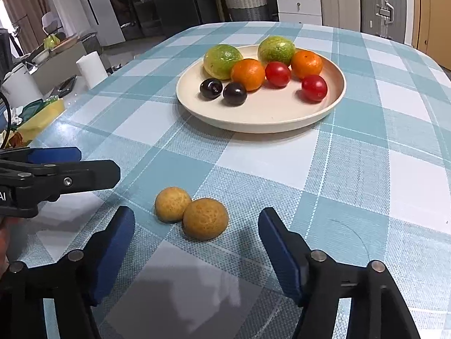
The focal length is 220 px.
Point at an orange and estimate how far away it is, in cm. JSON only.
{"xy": [248, 71], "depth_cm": 22.9}
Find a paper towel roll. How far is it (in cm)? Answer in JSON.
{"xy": [90, 65], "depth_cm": 56.2}
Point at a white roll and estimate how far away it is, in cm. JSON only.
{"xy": [19, 88], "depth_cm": 60.1}
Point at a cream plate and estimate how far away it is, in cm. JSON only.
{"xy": [268, 110], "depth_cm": 21.8}
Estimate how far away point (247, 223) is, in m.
0.145
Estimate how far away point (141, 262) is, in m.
0.142
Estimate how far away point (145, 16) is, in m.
2.143
